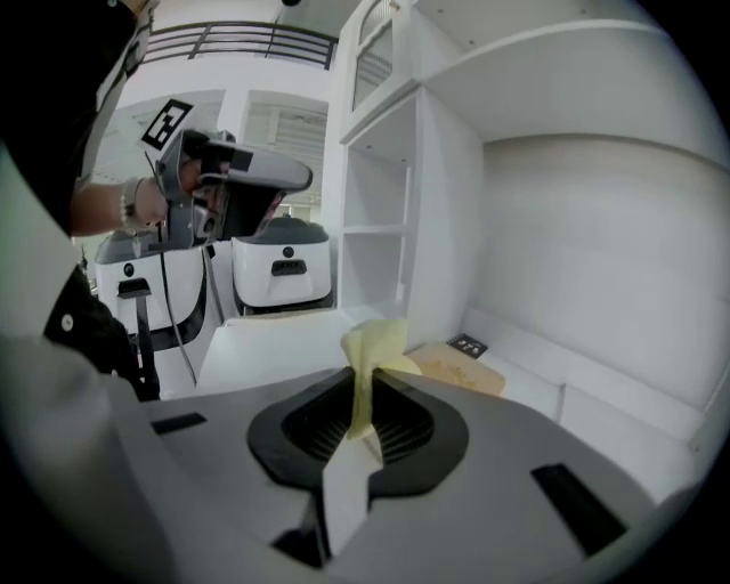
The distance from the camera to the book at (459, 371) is 0.24 meters.
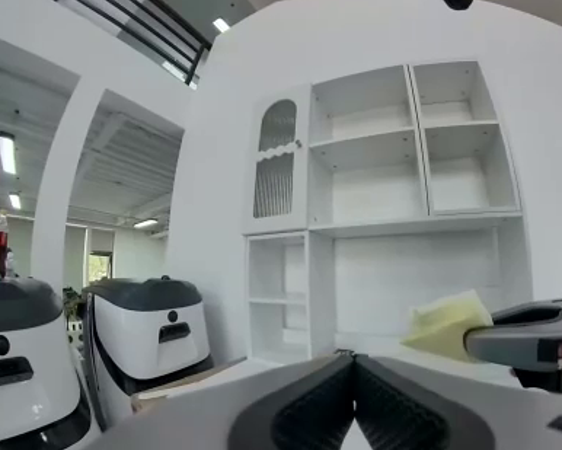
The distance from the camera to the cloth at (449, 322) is 0.14 meters.
